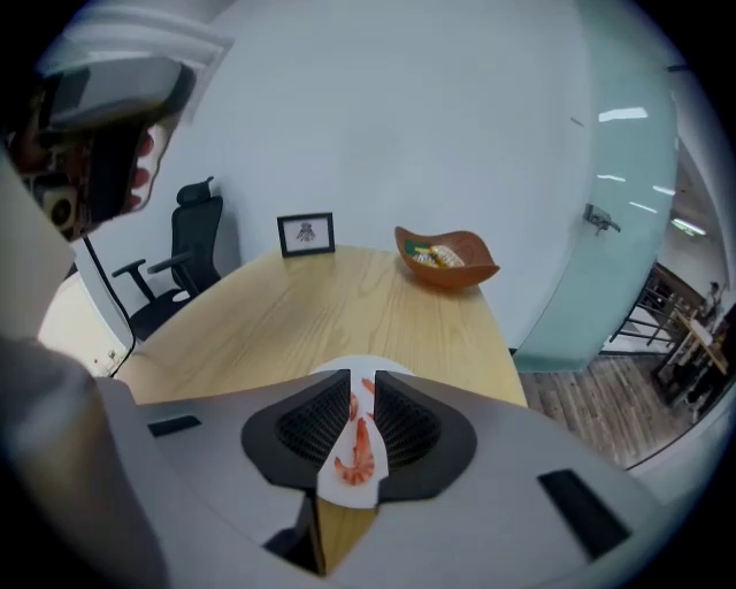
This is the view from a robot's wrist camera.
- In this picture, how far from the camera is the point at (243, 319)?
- About 266 millimetres from the camera.
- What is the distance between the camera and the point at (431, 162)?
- The depth is 588 millimetres.
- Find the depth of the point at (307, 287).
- It's about 354 millimetres away.
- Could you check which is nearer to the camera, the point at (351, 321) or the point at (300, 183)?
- That would be the point at (351, 321).
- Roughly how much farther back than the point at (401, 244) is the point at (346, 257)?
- The point at (346, 257) sits 103 millimetres further back.
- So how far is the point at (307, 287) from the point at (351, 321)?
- About 138 millimetres.
